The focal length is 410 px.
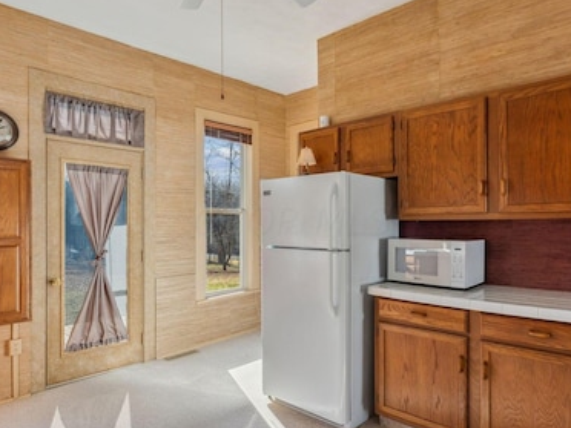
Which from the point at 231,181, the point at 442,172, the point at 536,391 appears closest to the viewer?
the point at 536,391

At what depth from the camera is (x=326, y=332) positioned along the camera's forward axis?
107 inches

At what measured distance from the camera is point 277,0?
3.07 metres

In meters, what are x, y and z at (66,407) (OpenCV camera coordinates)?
(-1.60, 1.42, 3.02)

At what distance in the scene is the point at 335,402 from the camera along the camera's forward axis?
2664 millimetres

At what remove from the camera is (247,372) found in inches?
146

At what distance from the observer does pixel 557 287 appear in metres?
2.48

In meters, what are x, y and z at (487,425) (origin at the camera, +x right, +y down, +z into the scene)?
(1.11, 1.16, 2.21)

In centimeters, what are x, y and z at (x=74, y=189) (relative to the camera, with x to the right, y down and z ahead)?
(-180, -21, 356)

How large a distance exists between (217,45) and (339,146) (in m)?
1.58

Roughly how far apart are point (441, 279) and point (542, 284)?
2.09ft

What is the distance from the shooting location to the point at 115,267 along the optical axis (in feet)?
12.5

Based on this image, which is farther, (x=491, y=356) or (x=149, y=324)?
(x=149, y=324)

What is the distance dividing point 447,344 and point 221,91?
11.4ft

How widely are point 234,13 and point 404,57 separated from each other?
4.49 ft

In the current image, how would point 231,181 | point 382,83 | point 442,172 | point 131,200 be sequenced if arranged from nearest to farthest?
1. point 442,172
2. point 382,83
3. point 131,200
4. point 231,181

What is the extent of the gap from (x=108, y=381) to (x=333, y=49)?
3437mm

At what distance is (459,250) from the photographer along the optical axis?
2.48m

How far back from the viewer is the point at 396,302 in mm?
2611

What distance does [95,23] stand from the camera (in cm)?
347

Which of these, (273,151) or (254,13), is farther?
(273,151)

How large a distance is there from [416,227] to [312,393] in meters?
1.43

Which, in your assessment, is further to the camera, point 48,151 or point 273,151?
point 273,151
